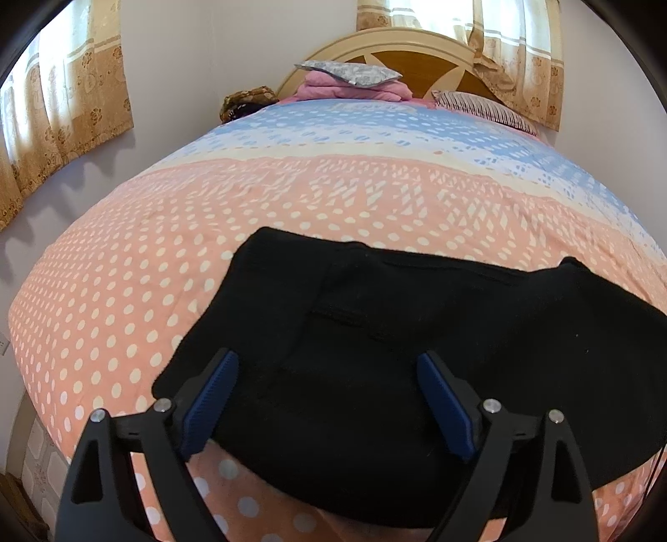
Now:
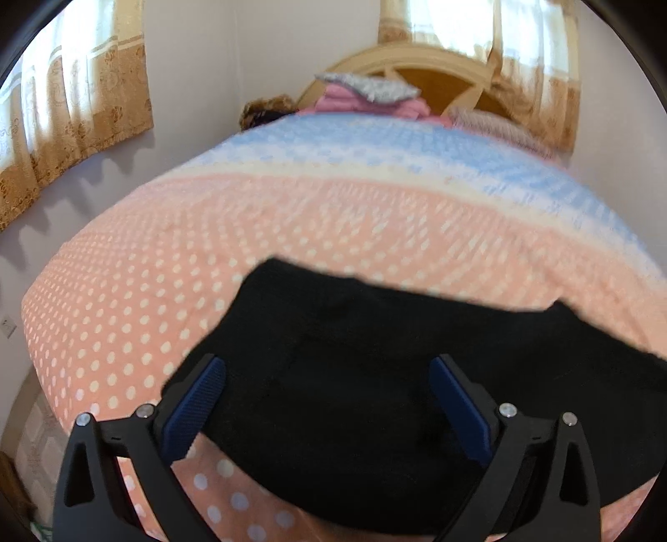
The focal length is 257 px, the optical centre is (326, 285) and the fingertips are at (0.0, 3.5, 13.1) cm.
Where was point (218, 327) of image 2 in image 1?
[208, 308]
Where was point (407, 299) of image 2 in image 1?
[413, 267]
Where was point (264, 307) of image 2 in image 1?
[259, 278]
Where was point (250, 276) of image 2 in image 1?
[241, 250]
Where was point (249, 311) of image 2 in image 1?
[243, 289]
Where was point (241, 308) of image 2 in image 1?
[233, 286]
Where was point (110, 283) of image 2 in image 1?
[92, 277]
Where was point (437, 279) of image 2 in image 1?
[440, 244]
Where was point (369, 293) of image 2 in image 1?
[374, 258]
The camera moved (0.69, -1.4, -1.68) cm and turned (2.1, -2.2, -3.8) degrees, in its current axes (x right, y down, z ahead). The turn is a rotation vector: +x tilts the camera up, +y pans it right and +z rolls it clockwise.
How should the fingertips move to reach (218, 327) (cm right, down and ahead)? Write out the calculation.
In image 1: (208, 308)
Lens distortion: too large to triangulate
Estimated depth: about 14.6 cm
Right of the camera: about -6.6 cm
Down from the camera: about 2.5 cm
From the fingertips = (right, down, depth) - fingertips = (-6.6, 2.5, 14.6) - (0.0, 3.5, 13.1) = (-6.6, -1.0, 1.5) cm
Between the fingers? no
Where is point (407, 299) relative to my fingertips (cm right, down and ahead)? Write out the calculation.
In image 1: (413, 267)
Lens distortion: too large to triangulate
Estimated depth: about 16.2 cm
Right of the camera: about 5.3 cm
Down from the camera: about 0.9 cm
From the fingertips = (right, down, depth) - fingertips = (5.3, 0.9, 16.2) - (0.0, 3.5, 13.1) = (5.3, -2.6, 3.1) cm
Between the fingers? no
